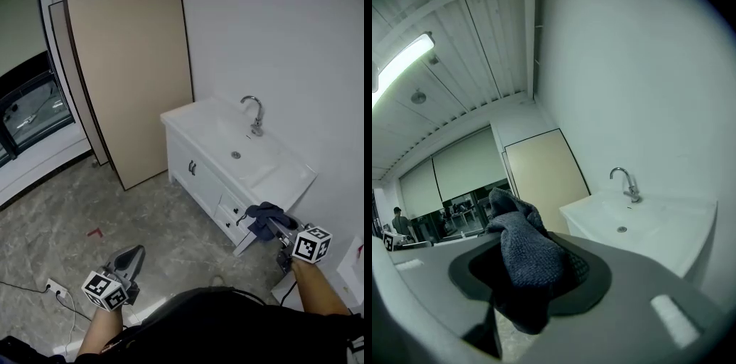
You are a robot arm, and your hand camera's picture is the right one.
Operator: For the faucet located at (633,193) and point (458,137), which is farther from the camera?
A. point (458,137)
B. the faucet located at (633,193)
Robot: A
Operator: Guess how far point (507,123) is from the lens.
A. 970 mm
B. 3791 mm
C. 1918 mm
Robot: C
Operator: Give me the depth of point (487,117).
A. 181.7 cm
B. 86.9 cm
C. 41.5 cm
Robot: A
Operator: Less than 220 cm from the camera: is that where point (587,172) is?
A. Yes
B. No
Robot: A
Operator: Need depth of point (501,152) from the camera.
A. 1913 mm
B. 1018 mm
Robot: A
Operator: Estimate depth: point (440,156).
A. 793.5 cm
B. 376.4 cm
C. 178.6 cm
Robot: C
